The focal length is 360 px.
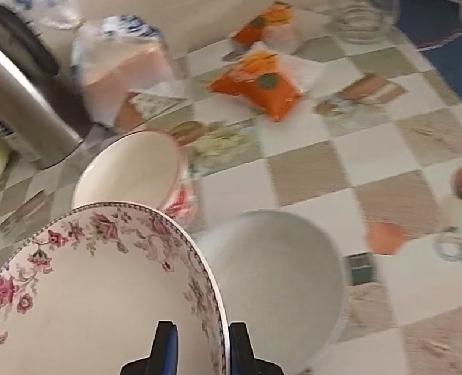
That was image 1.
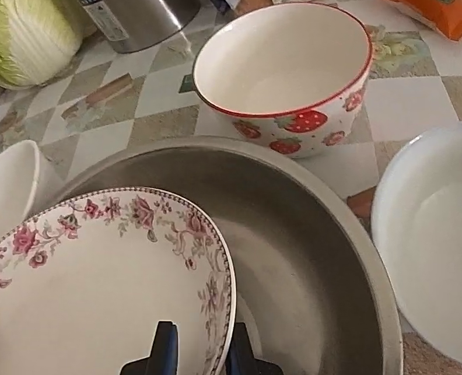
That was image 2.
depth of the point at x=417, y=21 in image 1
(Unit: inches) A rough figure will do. 16 inches
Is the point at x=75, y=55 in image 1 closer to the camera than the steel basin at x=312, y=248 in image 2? no
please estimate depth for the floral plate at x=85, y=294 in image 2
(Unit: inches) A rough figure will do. 7 inches
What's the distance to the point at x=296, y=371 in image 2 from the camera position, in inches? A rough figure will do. 6 inches
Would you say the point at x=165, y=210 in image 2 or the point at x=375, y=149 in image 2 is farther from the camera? the point at x=375, y=149 in image 2
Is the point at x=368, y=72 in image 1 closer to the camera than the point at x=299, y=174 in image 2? no
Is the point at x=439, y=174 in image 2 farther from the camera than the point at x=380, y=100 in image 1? no
